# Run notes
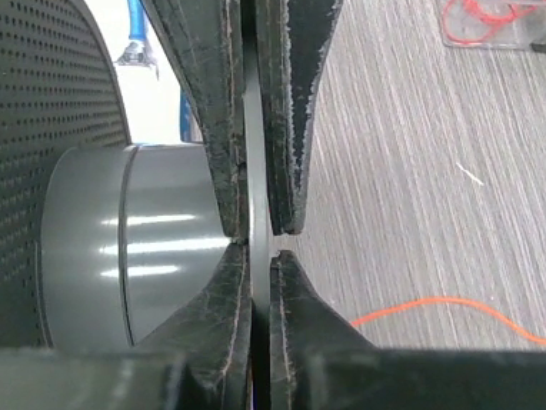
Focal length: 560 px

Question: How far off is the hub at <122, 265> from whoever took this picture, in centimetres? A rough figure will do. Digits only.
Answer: 16

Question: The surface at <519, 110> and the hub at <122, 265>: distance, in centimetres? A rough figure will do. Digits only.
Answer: 38

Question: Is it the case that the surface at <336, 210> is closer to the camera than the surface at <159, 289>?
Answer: nope

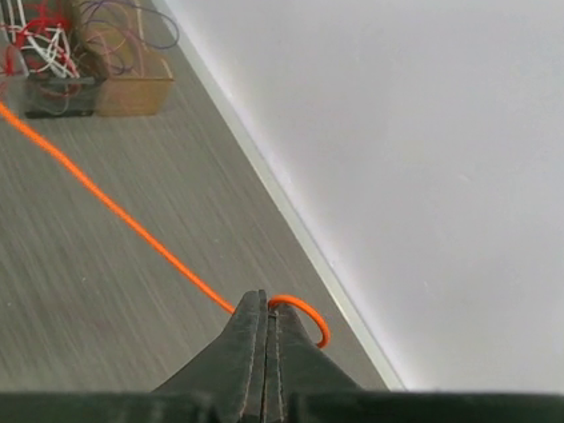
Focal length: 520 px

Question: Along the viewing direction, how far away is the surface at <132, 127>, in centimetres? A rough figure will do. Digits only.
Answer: 64

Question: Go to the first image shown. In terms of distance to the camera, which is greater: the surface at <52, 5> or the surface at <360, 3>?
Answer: surface at <360, 3>

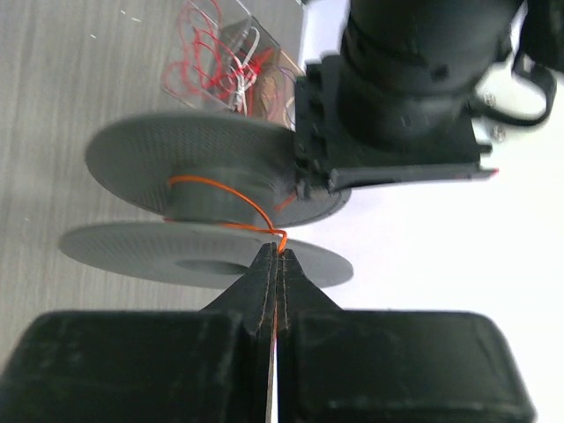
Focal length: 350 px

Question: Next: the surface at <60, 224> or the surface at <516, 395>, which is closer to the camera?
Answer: surface at <516, 395>

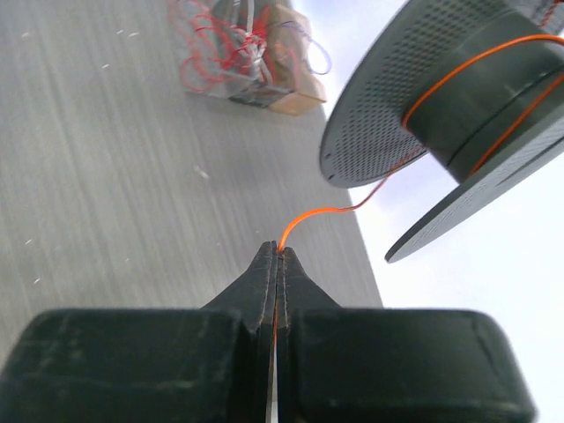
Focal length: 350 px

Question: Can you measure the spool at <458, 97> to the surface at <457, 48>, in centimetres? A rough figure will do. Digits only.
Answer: 2

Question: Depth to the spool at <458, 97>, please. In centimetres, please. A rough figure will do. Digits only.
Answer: 17

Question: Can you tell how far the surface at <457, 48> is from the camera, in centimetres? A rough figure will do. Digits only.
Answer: 16

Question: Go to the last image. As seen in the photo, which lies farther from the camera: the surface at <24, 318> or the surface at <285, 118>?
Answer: surface at <285, 118>

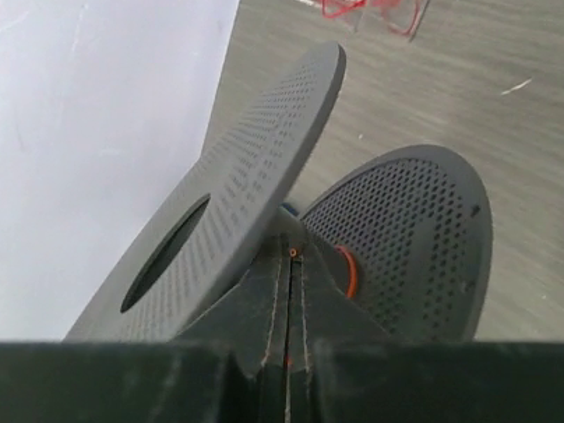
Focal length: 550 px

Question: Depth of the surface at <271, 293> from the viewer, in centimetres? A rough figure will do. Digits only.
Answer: 10

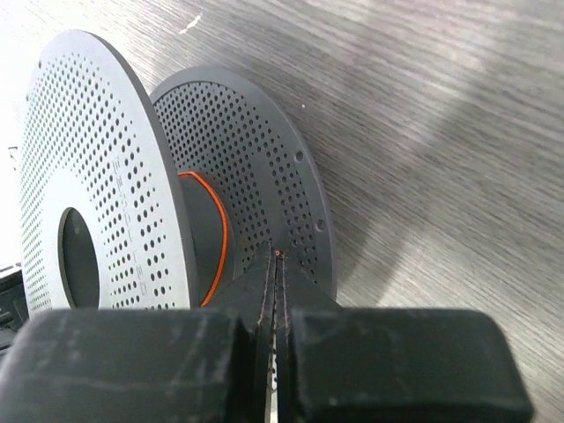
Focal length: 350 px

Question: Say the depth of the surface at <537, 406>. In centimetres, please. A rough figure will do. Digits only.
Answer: 14

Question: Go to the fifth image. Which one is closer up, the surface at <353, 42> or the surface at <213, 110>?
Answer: surface at <353, 42>

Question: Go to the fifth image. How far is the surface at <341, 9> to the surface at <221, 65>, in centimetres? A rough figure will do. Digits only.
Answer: 31

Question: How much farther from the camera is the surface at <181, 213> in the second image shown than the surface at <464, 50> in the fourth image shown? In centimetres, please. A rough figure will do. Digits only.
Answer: 44

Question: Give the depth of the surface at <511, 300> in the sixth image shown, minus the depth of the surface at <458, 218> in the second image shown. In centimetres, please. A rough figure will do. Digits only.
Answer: -40

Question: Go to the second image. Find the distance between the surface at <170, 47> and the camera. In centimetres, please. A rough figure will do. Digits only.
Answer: 74

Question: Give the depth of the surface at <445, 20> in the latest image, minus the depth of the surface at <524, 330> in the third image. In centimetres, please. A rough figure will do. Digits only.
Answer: -39

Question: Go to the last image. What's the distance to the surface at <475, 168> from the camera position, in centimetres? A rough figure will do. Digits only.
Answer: 13

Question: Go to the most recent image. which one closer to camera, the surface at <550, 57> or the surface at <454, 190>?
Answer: surface at <550, 57>

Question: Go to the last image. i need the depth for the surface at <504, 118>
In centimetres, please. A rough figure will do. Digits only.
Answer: 12

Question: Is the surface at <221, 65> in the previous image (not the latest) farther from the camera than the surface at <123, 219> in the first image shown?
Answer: yep

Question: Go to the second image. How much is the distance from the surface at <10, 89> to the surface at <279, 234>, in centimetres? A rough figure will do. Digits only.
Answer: 34

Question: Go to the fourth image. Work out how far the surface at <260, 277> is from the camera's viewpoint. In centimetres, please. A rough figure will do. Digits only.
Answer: 10

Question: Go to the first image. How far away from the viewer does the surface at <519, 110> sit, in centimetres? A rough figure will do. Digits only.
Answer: 45

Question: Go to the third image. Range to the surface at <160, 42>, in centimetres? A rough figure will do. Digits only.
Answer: 47

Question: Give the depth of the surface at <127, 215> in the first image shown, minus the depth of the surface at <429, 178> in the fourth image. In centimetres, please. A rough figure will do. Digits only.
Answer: -45

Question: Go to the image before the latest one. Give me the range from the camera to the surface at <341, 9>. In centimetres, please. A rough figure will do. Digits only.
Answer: 53

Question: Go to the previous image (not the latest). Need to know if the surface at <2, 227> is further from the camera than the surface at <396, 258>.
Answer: yep

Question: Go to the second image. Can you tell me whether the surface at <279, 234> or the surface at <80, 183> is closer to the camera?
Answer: surface at <80, 183>

